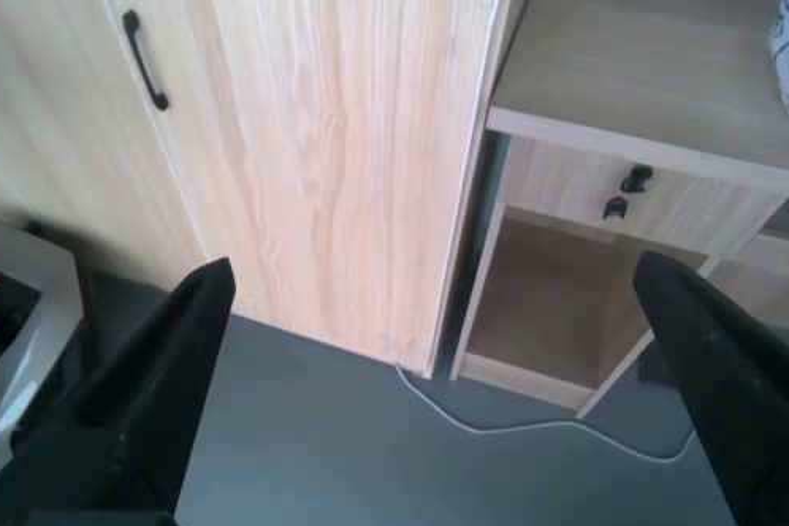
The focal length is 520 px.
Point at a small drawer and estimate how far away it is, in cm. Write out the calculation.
Pixel: (697, 214)
Edges: (505, 170), (760, 228)
Size in the image = sqrt((760 - 505)^2 + (228 - 170)^2) = 262 px
Physical size ≈ 28.6 cm
Depth = focal length * physical size / size in the image = 520 * 28.6 / 262 = 56.8 cm
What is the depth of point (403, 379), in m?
1.122
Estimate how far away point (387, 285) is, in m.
0.845
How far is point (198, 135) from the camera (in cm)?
71.3
